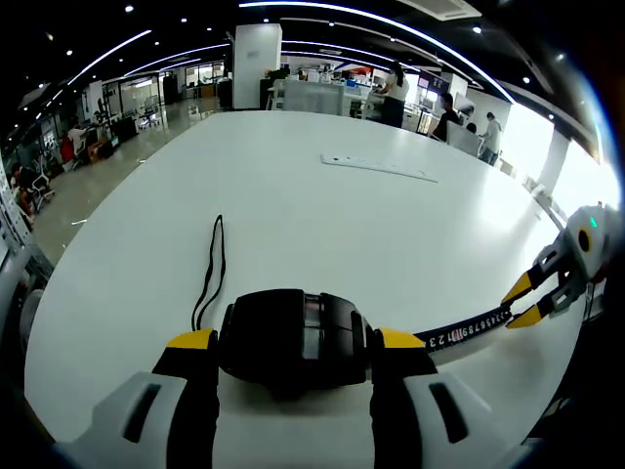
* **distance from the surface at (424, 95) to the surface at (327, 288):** 4019 mm
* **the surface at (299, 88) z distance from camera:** 1266 mm
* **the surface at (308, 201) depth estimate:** 292 mm
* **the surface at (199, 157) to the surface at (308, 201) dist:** 281 mm
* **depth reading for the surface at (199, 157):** 385 mm
